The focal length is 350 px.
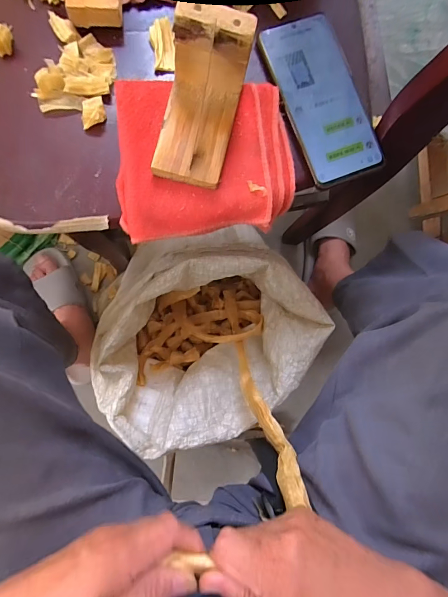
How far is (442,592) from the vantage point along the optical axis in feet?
0.820

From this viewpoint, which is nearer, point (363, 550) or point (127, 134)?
point (363, 550)

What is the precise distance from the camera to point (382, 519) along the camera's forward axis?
0.308 meters

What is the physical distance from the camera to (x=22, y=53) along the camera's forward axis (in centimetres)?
32.7

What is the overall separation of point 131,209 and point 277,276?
0.858ft

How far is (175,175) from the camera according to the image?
1.010 feet

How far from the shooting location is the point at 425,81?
27.2 cm

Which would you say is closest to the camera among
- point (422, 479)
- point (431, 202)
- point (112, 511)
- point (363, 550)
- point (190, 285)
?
point (363, 550)

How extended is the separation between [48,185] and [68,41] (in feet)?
0.437

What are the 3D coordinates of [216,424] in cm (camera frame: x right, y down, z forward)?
(-1.2, 18.9, 52.6)

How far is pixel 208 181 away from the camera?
309 mm

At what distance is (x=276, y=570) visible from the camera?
23.5 cm

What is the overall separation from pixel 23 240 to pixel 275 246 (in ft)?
1.686

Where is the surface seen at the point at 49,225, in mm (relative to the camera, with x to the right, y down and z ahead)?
(-158, -65, 316)

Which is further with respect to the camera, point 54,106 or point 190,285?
point 190,285

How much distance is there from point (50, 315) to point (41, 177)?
0.988 feet

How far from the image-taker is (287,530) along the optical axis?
0.255 metres

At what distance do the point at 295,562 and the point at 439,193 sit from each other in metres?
0.623

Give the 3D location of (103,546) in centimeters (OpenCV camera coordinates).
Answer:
(-8.0, 16.5, 23.2)

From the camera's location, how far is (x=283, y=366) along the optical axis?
1.730ft

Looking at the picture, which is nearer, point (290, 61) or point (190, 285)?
point (290, 61)

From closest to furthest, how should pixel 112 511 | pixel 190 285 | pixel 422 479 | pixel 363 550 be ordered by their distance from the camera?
pixel 363 550, pixel 422 479, pixel 112 511, pixel 190 285

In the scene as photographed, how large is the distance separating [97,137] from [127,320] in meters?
0.229
